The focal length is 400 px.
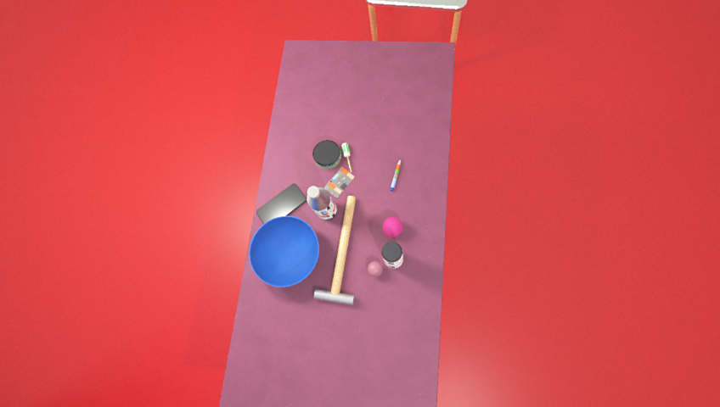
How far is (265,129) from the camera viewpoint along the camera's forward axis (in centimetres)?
214.5

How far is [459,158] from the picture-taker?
1975 mm

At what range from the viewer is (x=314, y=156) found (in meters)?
1.21

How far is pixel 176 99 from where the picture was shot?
2.26m

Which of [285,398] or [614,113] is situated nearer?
[285,398]

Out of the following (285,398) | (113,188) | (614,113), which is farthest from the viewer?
(113,188)

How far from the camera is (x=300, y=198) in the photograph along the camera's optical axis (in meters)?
1.21

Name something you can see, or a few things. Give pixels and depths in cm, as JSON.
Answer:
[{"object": "bowl", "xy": [284, 251], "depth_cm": 117.6}, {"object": "bottle", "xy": [322, 203], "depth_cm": 105.2}, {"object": "ball", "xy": [392, 226], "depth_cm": 110.6}, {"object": "card", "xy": [339, 182], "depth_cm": 121.9}]

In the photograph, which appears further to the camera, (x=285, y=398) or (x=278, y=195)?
(x=278, y=195)

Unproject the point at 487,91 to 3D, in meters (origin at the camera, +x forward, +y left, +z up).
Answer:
(2.055, -0.654, 0.571)

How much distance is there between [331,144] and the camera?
121.9 centimetres

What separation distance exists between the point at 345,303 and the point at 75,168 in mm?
1953

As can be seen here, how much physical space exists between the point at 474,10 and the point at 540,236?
1.28m

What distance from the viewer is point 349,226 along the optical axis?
1156 mm

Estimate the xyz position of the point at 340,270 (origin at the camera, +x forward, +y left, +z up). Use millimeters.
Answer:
(1122, 53, -186)

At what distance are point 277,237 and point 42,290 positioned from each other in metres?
1.65

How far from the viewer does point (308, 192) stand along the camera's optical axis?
101.9 centimetres

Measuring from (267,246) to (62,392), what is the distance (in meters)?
1.54
